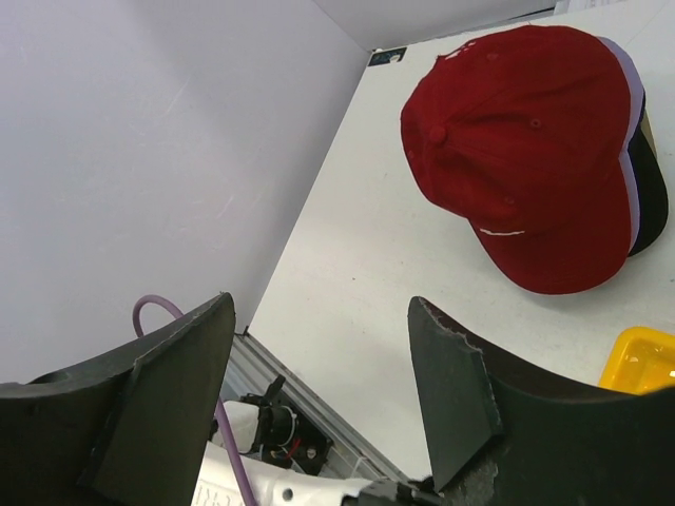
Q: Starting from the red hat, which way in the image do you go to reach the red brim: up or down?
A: down
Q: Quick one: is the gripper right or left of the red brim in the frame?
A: left
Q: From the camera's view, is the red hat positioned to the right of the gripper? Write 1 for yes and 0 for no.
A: 1
